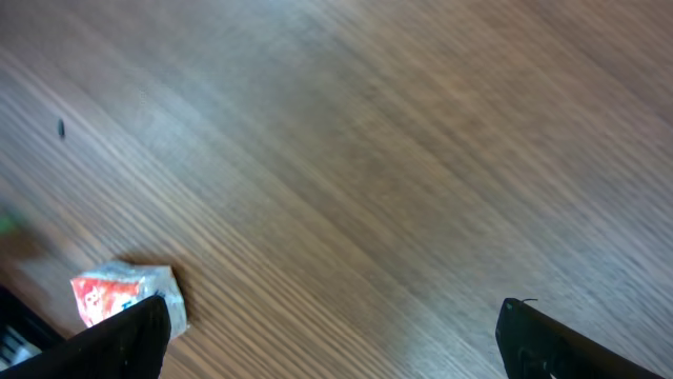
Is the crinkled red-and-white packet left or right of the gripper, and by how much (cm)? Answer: left: 13.7 cm
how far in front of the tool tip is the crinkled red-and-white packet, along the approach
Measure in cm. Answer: around 9.5 cm
